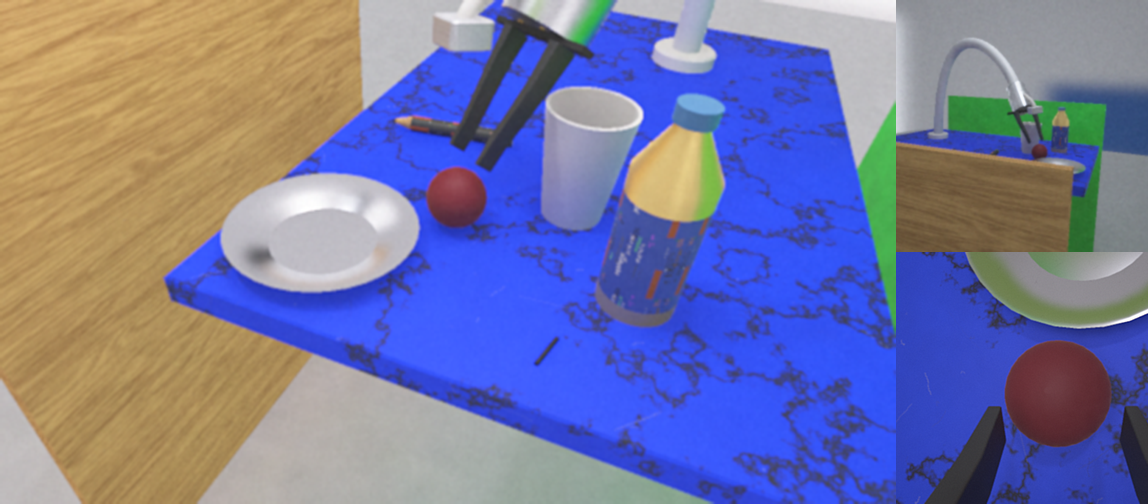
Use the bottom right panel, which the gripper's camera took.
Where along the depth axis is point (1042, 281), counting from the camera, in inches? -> 6.3
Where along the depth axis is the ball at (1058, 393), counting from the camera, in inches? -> 4.0
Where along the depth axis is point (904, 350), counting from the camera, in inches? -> 7.8
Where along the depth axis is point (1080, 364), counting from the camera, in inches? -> 4.2
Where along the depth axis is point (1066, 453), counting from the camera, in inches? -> 6.0
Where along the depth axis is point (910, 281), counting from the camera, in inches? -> 8.0
